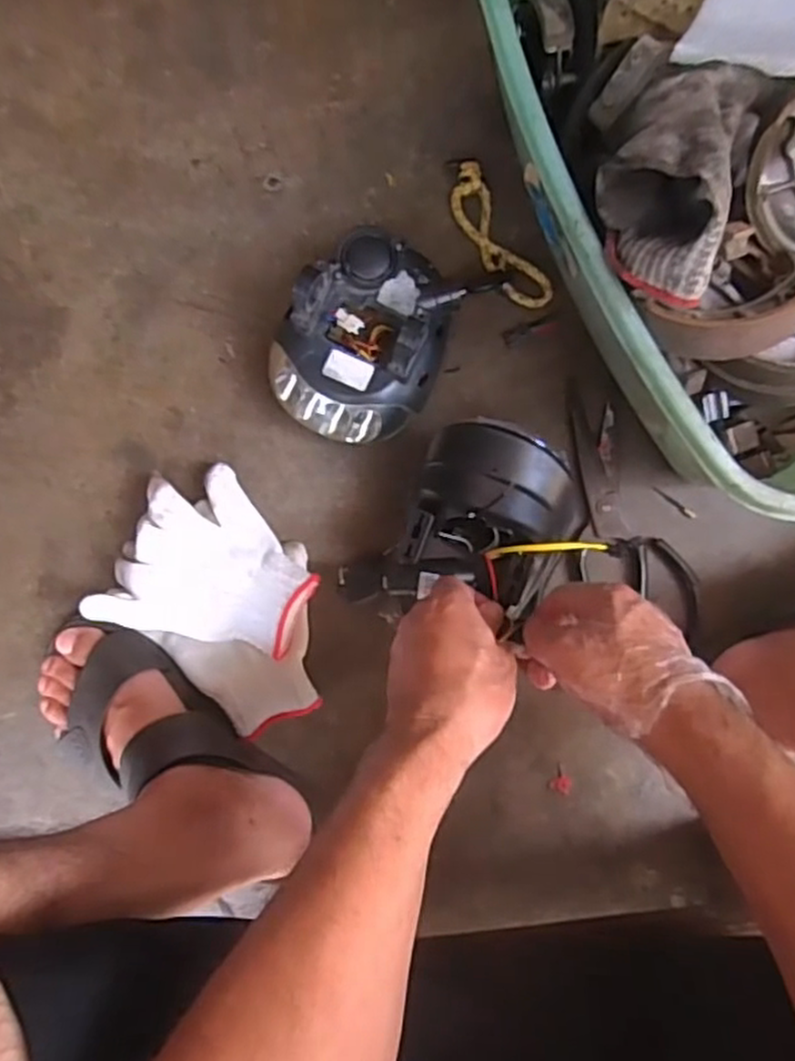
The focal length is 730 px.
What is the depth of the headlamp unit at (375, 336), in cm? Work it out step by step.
Opposite edges: (401, 241), (325, 438)
Physical size ~ 15.1 cm
Apparent size = sqrt((401 - 325)**2 + (438 - 241)**2) = 211 px
Distance from the camera = focal length * physical size / apparent size = 730 * 15.1 / 211 = 52.2 cm
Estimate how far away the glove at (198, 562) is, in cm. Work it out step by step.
Opposite edges: (139, 520), (307, 600)
Physical size ~ 14.0 cm
Apparent size = sqrt((307 - 139)**2 + (600 - 520)**2) = 186 px
Distance from the camera = focal length * physical size / apparent size = 730 * 14.0 / 186 = 54.9 cm
